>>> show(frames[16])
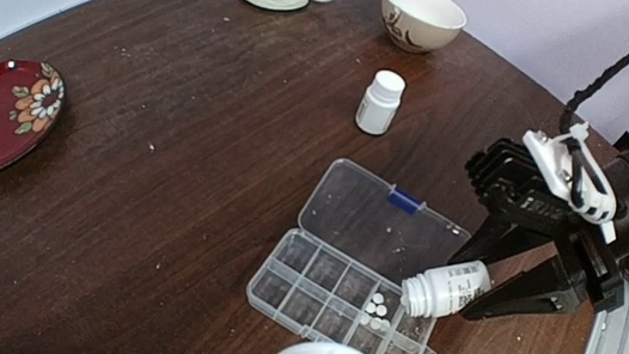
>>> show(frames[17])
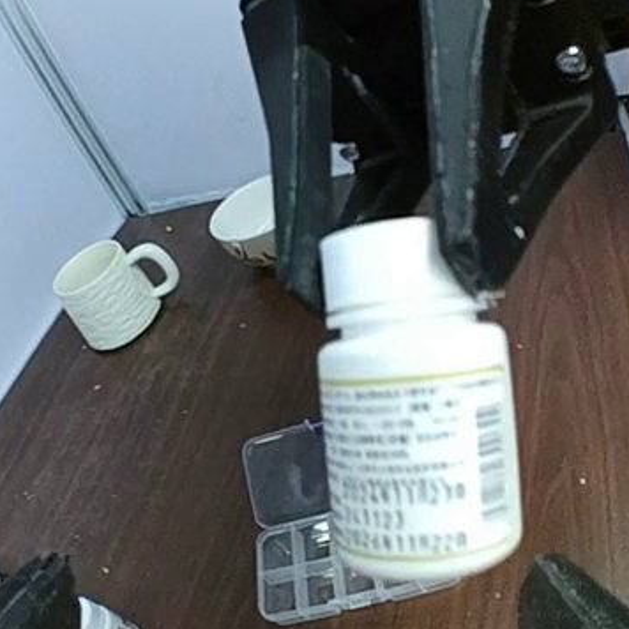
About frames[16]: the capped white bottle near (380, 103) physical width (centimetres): 3.4
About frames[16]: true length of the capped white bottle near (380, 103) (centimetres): 6.6
